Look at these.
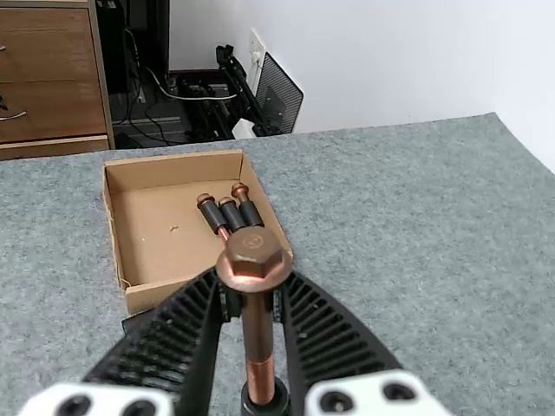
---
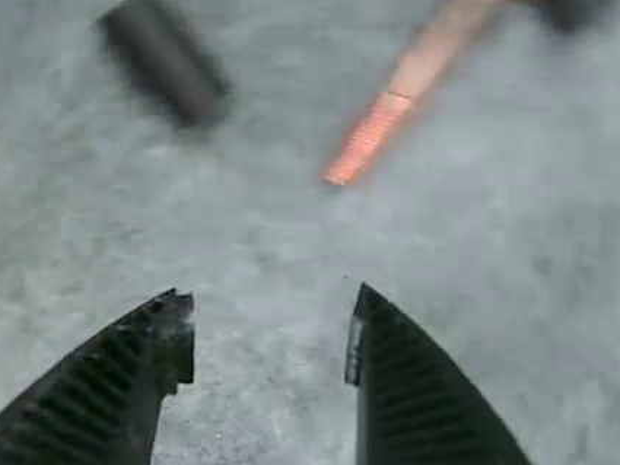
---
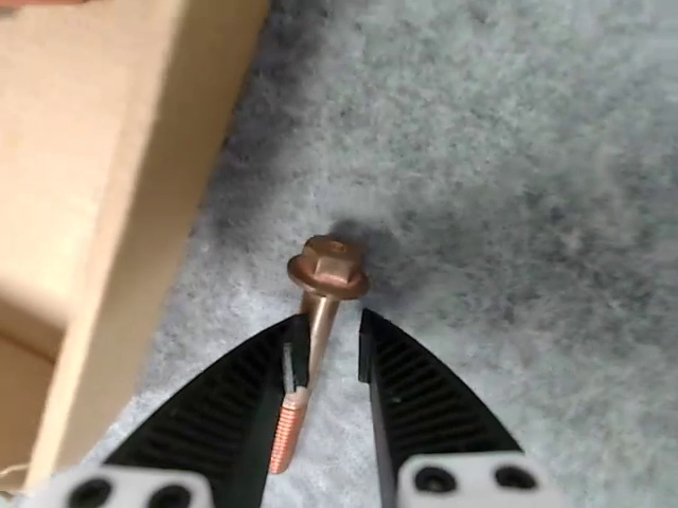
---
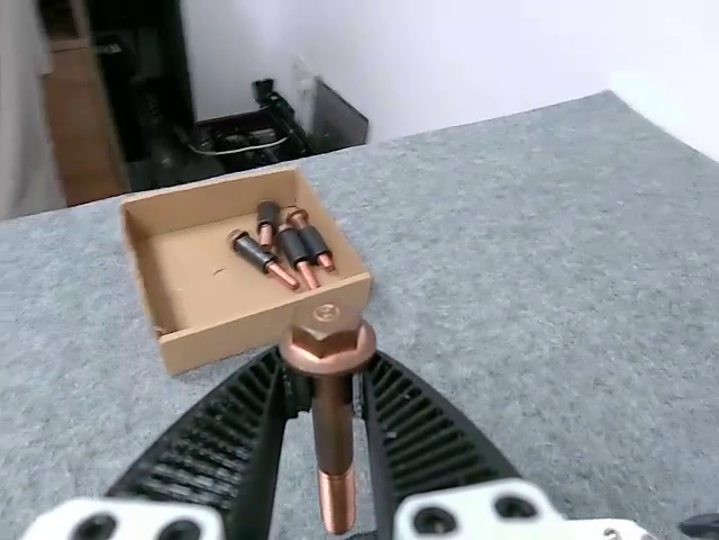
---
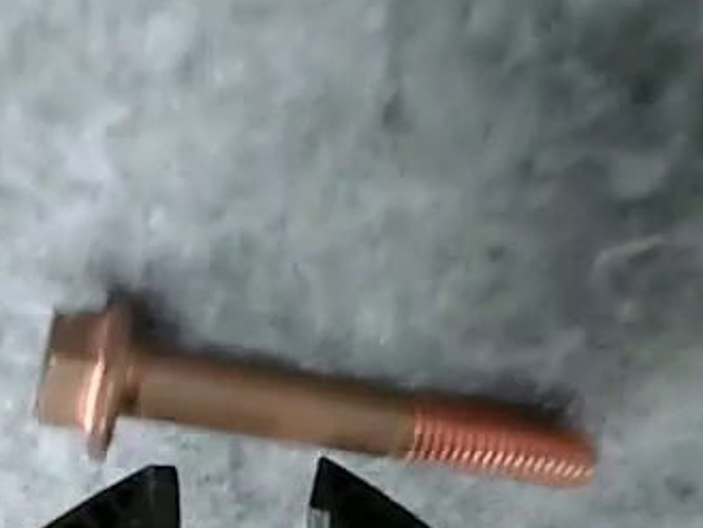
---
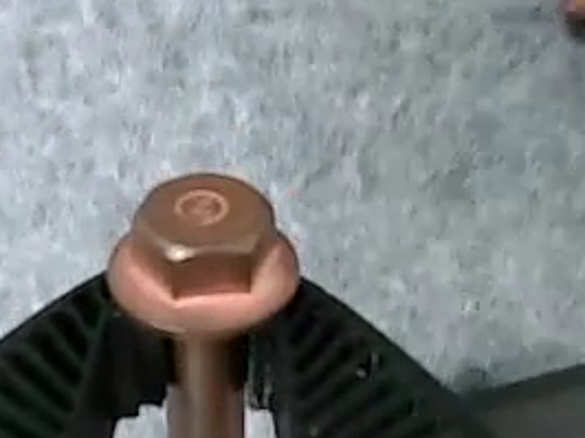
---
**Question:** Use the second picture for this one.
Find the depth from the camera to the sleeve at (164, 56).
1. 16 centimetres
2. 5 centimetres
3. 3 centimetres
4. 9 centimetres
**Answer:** 1. 16 centimetres

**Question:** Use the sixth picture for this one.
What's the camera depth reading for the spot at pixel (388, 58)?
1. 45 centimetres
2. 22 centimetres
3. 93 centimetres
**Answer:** 2. 22 centimetres

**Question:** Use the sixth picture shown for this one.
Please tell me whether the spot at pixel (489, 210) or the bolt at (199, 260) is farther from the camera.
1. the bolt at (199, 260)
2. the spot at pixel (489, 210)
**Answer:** 2. the spot at pixel (489, 210)

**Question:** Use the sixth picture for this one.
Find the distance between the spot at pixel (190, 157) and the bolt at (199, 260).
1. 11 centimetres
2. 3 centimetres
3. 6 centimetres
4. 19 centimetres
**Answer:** 1. 11 centimetres

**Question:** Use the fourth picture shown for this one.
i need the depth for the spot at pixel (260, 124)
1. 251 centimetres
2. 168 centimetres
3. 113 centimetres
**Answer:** 2. 168 centimetres

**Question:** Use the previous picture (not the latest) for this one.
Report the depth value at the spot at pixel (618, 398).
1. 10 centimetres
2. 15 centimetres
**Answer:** 2. 15 centimetres

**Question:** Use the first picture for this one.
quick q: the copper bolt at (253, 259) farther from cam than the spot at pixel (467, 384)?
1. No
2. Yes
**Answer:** 1. No

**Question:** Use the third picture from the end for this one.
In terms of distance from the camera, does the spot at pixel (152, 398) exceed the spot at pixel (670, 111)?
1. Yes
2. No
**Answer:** 2. No

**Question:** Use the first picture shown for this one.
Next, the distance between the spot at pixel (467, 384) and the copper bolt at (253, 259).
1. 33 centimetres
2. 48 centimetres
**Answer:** 1. 33 centimetres

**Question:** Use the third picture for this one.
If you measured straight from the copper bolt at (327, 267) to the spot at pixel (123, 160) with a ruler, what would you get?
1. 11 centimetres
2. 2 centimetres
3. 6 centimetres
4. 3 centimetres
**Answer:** 3. 6 centimetres

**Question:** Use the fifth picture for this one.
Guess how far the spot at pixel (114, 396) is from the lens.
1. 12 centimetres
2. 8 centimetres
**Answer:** 1. 12 centimetres

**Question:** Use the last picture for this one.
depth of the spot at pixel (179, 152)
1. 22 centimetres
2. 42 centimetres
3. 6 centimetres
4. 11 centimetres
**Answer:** 1. 22 centimetres

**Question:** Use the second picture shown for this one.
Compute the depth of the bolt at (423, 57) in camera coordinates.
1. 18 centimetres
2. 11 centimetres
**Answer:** 1. 18 centimetres

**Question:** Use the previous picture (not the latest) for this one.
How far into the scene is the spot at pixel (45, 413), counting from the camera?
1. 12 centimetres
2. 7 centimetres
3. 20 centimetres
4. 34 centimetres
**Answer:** 1. 12 centimetres

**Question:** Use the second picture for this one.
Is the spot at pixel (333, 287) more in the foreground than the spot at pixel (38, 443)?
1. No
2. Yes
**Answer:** 1. No

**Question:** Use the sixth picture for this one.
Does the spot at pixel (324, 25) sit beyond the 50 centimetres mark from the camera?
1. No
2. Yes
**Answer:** 1. No

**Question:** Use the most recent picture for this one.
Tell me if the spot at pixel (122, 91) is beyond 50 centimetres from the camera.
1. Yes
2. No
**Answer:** 2. No

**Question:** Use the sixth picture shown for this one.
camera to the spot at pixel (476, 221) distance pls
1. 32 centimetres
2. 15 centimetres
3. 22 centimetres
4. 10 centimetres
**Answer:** 3. 22 centimetres

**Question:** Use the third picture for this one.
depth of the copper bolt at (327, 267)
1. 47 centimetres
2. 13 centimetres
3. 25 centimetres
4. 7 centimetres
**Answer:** 2. 13 centimetres

